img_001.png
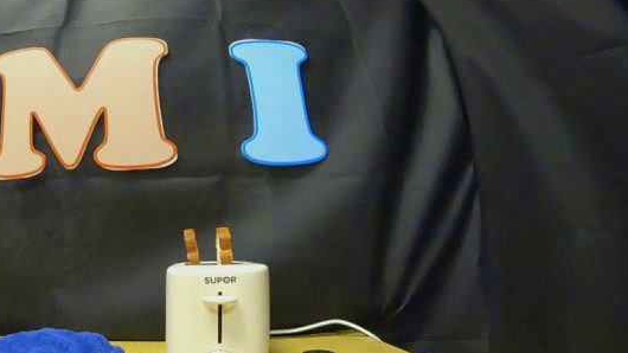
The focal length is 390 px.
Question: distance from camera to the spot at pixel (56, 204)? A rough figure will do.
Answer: Approx. 599 mm

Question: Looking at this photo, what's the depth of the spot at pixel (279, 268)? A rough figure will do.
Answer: Approx. 712 mm

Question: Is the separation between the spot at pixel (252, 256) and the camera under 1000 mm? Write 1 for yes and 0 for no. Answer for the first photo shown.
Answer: 1

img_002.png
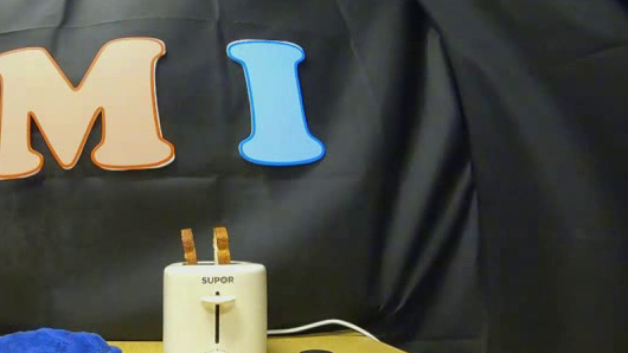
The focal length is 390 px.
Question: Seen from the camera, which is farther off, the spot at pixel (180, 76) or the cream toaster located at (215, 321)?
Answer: The spot at pixel (180, 76)

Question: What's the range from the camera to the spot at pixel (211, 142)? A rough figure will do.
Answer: Approx. 723 mm

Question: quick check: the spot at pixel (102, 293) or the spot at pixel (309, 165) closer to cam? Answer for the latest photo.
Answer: The spot at pixel (102, 293)

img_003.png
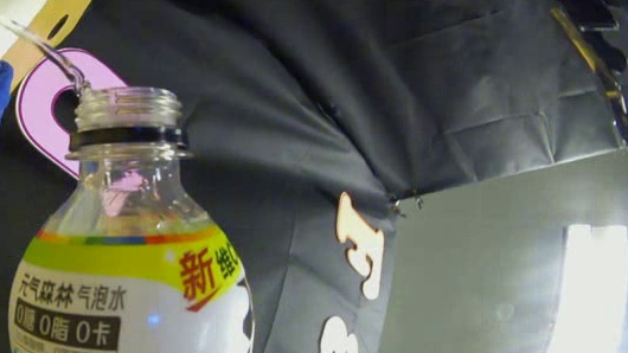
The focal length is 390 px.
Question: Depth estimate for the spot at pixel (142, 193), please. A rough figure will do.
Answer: Approx. 84 mm

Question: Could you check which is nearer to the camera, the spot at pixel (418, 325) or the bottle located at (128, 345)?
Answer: The bottle located at (128, 345)

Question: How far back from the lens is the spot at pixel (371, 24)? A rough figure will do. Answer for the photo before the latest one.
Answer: Approx. 916 mm

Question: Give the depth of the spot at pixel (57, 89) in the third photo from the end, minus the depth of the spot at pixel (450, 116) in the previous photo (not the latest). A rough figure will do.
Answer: -258 mm

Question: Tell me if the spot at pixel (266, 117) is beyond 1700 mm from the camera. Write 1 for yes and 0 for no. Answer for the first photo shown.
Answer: 0

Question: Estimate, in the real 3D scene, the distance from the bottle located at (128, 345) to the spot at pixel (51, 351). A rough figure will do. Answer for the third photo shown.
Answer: Approx. 17 mm

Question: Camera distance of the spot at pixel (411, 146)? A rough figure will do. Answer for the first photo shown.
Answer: Approx. 855 mm

